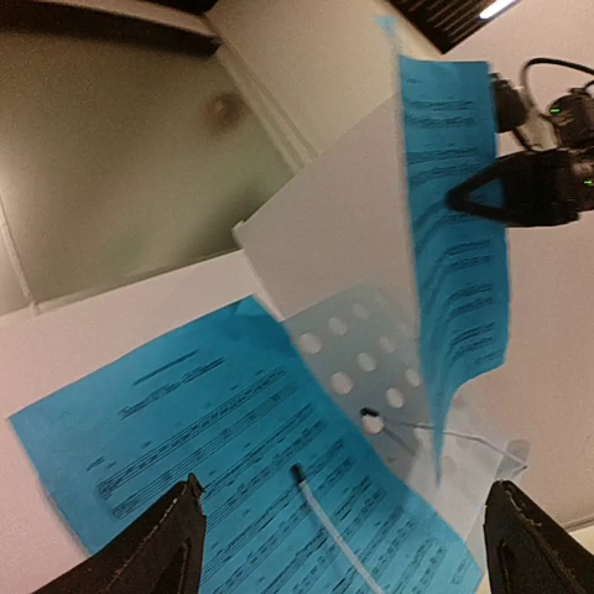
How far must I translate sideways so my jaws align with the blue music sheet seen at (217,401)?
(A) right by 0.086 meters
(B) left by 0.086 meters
(B) left by 0.086 meters
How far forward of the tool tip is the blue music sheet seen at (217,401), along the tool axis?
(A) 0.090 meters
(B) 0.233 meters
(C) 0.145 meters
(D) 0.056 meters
(C) 0.145 meters
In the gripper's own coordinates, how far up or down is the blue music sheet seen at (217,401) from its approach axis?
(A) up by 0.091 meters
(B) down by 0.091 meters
(B) down by 0.091 meters
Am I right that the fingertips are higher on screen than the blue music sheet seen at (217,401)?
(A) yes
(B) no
(B) no
